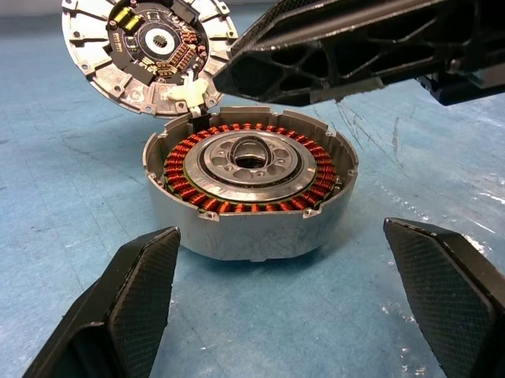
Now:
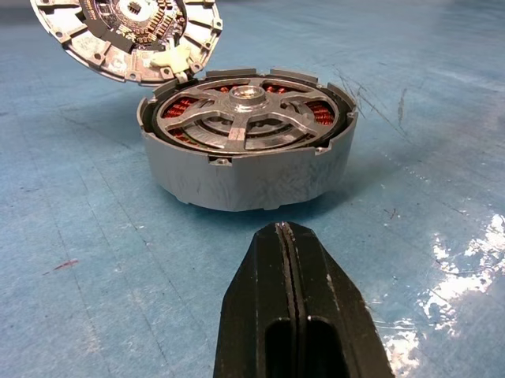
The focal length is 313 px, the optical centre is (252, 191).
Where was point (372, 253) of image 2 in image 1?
[380, 294]
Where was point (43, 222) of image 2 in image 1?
[59, 265]
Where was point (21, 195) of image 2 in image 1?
[33, 235]
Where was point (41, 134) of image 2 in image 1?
[45, 165]
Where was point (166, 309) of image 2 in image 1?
[193, 359]
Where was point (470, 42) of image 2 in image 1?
hidden
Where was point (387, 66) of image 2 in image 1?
[379, 92]
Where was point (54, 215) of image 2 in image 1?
[70, 257]
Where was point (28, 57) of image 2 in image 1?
[21, 76]
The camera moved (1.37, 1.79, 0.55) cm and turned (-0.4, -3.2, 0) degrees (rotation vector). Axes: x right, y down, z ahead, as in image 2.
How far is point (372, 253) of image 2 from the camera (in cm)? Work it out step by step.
In image 1: (380, 294)
Lens distortion: small
Without the rotation = (380, 294) rotated by (0.4, 3.2, 0) degrees = (401, 294)
Disparity in y = 294 − 253 = 41 px
Pixels from centre = 294 − 191 = 103 px
Depth = (focal length × move down − pixels from centre × move ahead) / disparity = (313 × 1.79 − 103 × 0.55) / 41 = (560.27 − 56.65) / 41 = 503.62 / 41 = 12.3 cm
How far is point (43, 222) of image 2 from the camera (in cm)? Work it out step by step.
In image 1: (59, 265)
Lens distortion: small
Without the rotation = (59, 265) rotated by (0.4, 3.2, 0) degrees = (83, 260)
Disparity in x = 83 − 43 = 40 px
Pixels from centre = 83 − 252 = -169 px
Depth = (focal length × move right − pixels from centre × move ahead) / disparity = (313 × 1.37 − (-169) × 0.55) / 40 = (428.81 − (-92.95)) / 40 = 521.76 / 40 = 13.0 cm
